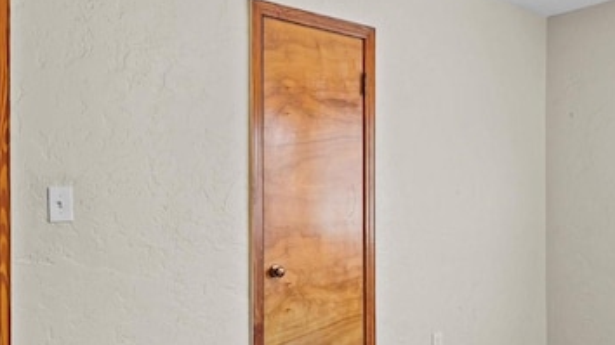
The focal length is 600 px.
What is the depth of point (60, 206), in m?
2.184
